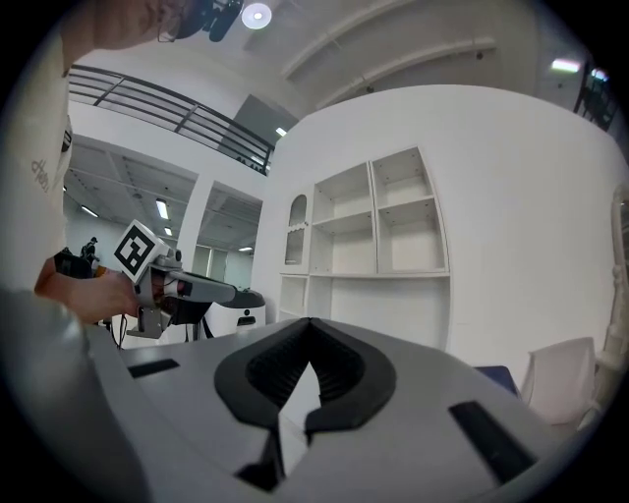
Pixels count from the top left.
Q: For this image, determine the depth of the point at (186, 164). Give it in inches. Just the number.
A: 54.1
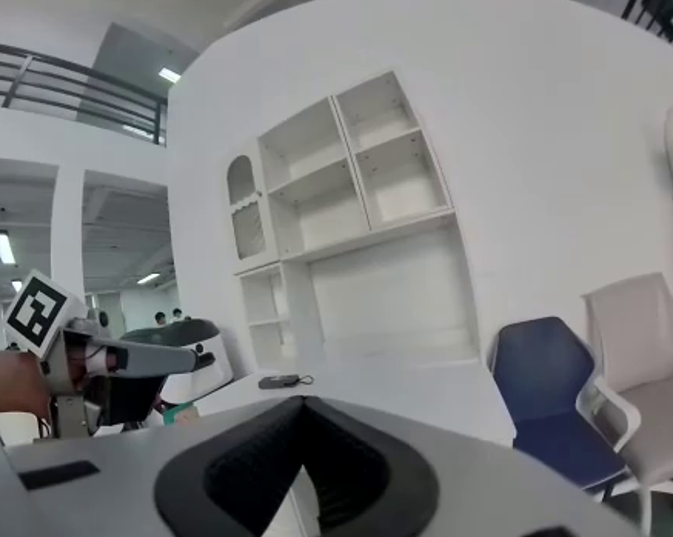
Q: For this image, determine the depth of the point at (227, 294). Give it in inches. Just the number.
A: 56.7
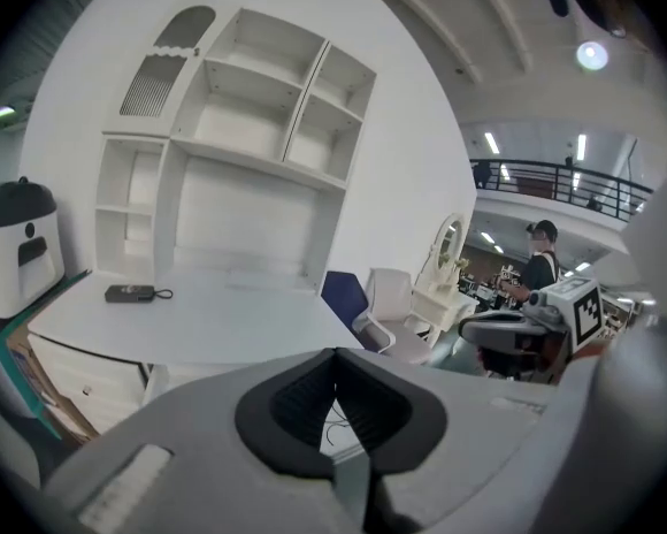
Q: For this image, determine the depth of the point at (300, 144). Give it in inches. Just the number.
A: 30.0
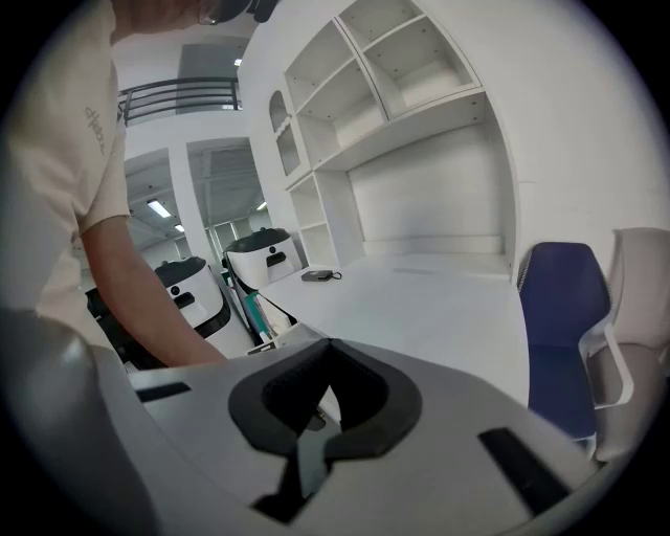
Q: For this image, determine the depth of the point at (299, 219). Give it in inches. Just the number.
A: 37.2
